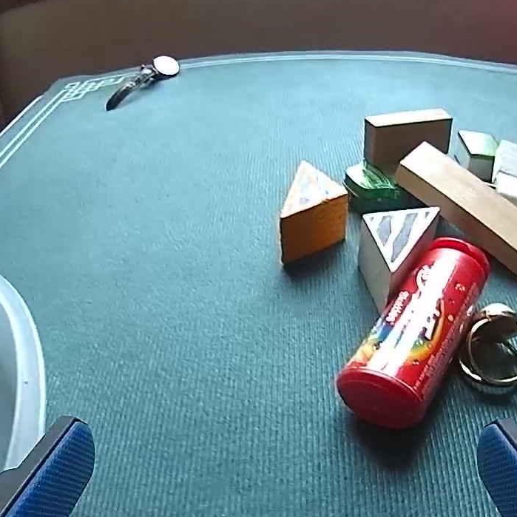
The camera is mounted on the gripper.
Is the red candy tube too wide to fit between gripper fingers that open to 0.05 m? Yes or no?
No.
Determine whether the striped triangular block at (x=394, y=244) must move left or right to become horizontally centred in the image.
Left.
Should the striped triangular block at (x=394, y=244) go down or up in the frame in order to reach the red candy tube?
Down.
